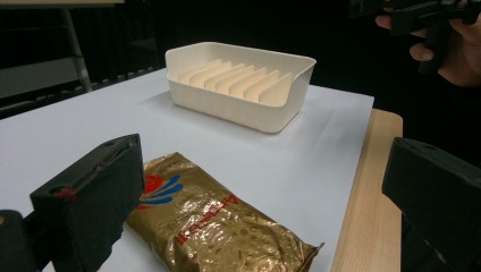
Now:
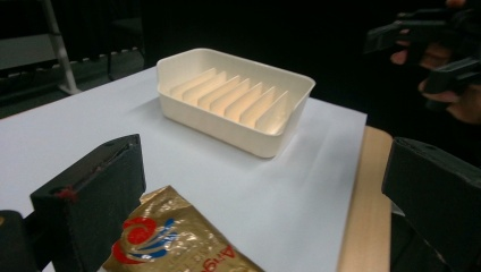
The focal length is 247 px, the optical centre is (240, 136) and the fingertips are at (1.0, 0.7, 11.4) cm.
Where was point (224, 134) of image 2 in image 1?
[230, 113]
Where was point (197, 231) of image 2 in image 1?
[202, 184]
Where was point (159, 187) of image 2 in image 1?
[167, 153]
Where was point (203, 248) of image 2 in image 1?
[207, 196]
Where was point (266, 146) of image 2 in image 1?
[270, 120]
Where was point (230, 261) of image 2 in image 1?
[233, 206]
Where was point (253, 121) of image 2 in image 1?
[257, 96]
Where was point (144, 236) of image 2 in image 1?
[152, 187]
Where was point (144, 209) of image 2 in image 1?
[153, 170]
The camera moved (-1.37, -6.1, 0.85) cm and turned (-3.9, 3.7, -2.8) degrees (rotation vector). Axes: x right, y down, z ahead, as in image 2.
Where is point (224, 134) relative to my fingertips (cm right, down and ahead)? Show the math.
Match in image 1: (230, 113)
Lens distortion: small
Without the rotation = (230, 113) rotated by (3.9, -3.7, 2.8) degrees = (215, 95)
Disparity in y = 95 - 134 = -39 px
Pixels from centre = 95 - 136 = -41 px
Depth = (focal length × move down - pixels from centre × move ahead) / disparity = (247 × (-6.1) - (-41) × 0.85) / (-39) = (-1506.7 - (-34.85)) / (-39) = -1471.85 / (-39) = 37.7 cm
Right of the camera = (x - centre x) × depth / focal length = (224 - 240) × 37.7 / 247 = -2.4 cm
Down from the camera = (y - centre y) × depth / focal length = (134 - 136) × 37.7 / 247 = -0.3 cm
Offset = (right, down, depth) - fingertips = (-2.4, -0.3, 37.7) - (1.0, 0.7, 11.4) = (-3.4, -1.0, 26.3) cm
Between the fingers? no
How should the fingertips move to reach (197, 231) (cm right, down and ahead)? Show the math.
Match in image 1: (202, 184)
Lens distortion: small
Without the rotation = (202, 184) rotated by (3.9, -3.7, 2.8) degrees = (184, 165)
Disparity in y = 165 - 231 = -66 px
Pixels from centre = 165 - 136 = 29 px
Depth = (focal length × move down - pixels from centre × move ahead) / disparity = (247 × (-6.1) - 29 × 0.85) / (-66) = (-1506.7 - 24.65) / (-66) = -1531.35 / (-66) = 23.2 cm
Right of the camera = (x - centre x) × depth / focal length = (197 - 240) × 23.2 / 247 = -4.0 cm
Down from the camera = (y - centre y) × depth / focal length = (231 - 136) × 23.2 / 247 = 8.9 cm
Offset = (right, down, depth) - fingertips = (-4.0, 8.9, 23.2) - (1.0, 0.7, 11.4) = (-5.0, 8.2, 11.8) cm
Between the fingers? no
